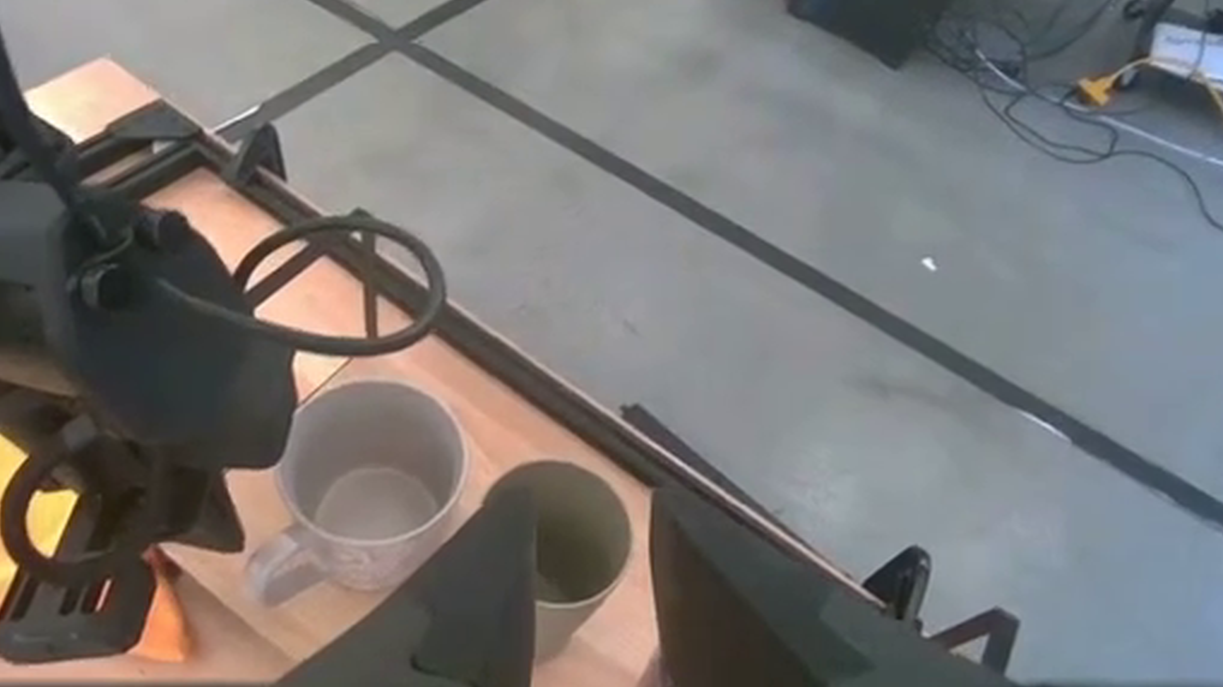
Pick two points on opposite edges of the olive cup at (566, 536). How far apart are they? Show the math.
Physical span: about 7.7 cm
Endpoints: (545, 461), (590, 615)
Span in the image = sqrt((590 - 545)^2 + (615 - 461)^2) = 160 px
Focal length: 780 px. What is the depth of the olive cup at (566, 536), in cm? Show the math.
Depth = focal length * physical span / span in the image = 780 * 7.7 / 160 = 37.5 cm
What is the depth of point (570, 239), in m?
2.037
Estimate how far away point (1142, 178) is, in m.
2.547
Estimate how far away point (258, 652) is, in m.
0.492
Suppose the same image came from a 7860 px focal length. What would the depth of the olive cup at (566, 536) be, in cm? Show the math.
Depth = focal length * physical span / span in the image = 7860 * 7.7 / 160 = 378.3 cm
